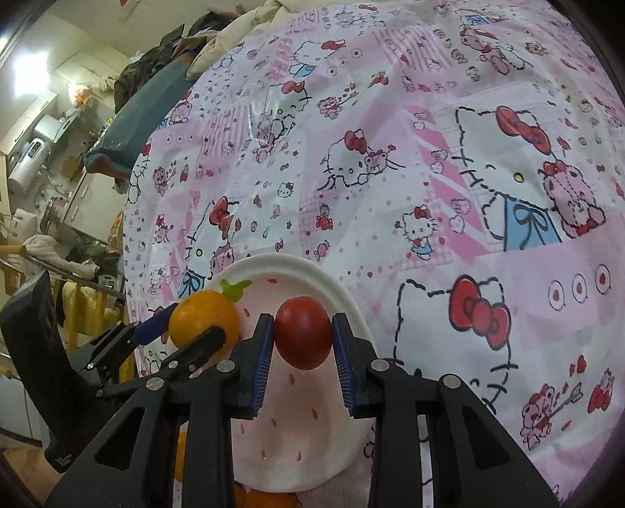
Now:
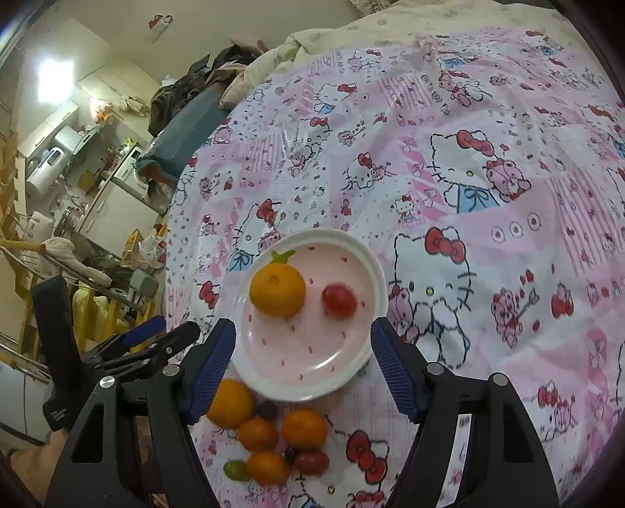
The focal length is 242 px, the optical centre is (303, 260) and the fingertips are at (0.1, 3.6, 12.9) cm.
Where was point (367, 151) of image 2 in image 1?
[359, 127]
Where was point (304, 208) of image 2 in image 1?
[265, 216]
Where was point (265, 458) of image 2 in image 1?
out of view
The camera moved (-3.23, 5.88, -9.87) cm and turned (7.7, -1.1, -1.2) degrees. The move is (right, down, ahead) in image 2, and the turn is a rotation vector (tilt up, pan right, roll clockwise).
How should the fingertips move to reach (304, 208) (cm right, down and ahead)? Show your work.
Same point in image 1: (265, 216)
Lens distortion: small
With the camera's turn undone = (265, 216) rotated by (-7.7, 1.1, 1.2) degrees = (271, 248)
Parallax in y = 248 - 208 = 40 px
Pixels from centre = 248 - 260 = -12 px
Depth = (focal length * move down - pixels from centre * move ahead) / parallax = (242 * 5.88 - (-12) * (-9.87)) / 40 = (1422.96 - 118.44) / 40 = 1304.52 / 40 = 32.6 cm
Right of the camera = (x - centre x) * depth / focal length = (304 - 303) * 32.6 / 242 = 0.1 cm
Down from the camera = (y - centre y) * depth / focal length = (208 - 260) * 32.6 / 242 = -7.0 cm
From the fingertips = (right, down, depth) - fingertips = (0.1, -7.0, 32.6) - (0.1, 3.6, 12.9) = (0.0, -10.6, 19.7) cm
Between the fingers? no
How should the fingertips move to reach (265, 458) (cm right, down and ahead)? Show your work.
Same point in image 1: out of view, so can't triangulate
Depth ~ 17.8 cm
Right of the camera ~ -3.7 cm
Down from the camera ~ 19.8 cm
From the fingertips = (right, down, depth) - fingertips = (-3.7, 19.8, 17.8) - (0.1, 3.6, 12.9) = (-3.8, 16.2, 4.9) cm
Between the fingers? no
